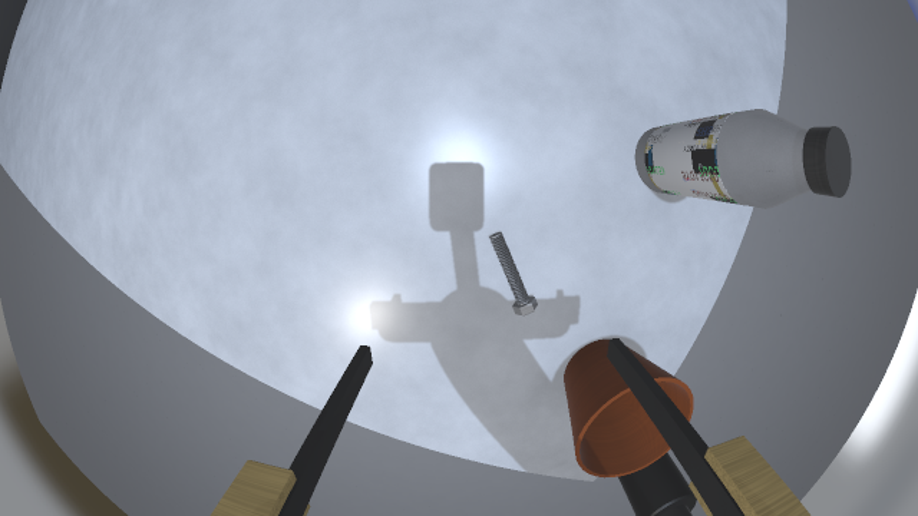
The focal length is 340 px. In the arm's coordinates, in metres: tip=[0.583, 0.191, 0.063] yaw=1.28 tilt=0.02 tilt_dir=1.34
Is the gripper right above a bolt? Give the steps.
Bolt: at (524, 298)
Spot straight below the gripper: (479, 283)
Offset right in the picture ≈ 0.031 m
Offset up in the picture ≈ -0.009 m
Picture right, in the arm's axes = (cos(yaw), sin(yaw)) = (cos(1.28), sin(1.28)) = (0.287, 0.958)
Picture up, in the arm's axes = (-sin(yaw), cos(yaw)) = (-0.958, 0.287)
Move = offset right × picture right + offset up × picture up = 0.031 × (0.287, 0.958) + (-0.009) × (-0.958, 0.287) = (0.018, 0.027) m
New position = tip + move = (0.583, 0.191) + (0.018, 0.027) = (0.601, 0.218) m
Length of the move = √(0.018² + 0.027²) = 0.032 m
Lined up (within 0.02 m)? 0.032 ≥ 0.02, so no
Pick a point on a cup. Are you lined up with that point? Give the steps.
Cup: at (621, 422)
Spot straight below the gripper: (479, 283)
Offset right in the picture ≈ 0.118 m
Offset up in the picture ≈ -0.115 m
Picture right, in the arm's axes = (cos(yaw), sin(yaw)) = (cos(1.28), sin(1.28)) = (0.287, 0.958)
Picture up, in the arm's axes = (-sin(yaw), cos(yaw)) = (-0.958, 0.287)
Move = offset right × picture right + offset up × picture up = 0.118 × (0.287, 0.958) + (-0.115) × (-0.958, 0.287) = (0.144, 0.080) m
New position = tip + move = (0.583, 0.191) + (0.144, 0.080) = (0.727, 0.271) m
Length of the move = √(0.144² + 0.080²) = 0.165 m
Lined up (within 0.02 m)? 0.165 ≥ 0.02, so no
